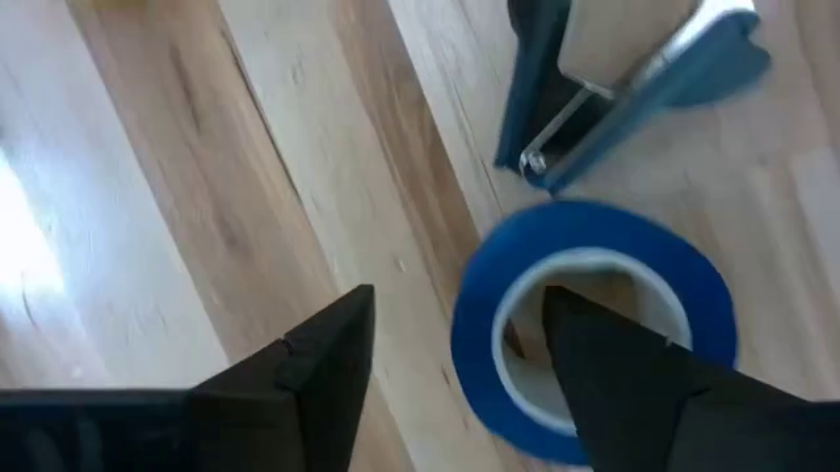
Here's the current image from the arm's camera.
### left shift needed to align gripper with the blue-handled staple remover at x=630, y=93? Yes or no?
No.

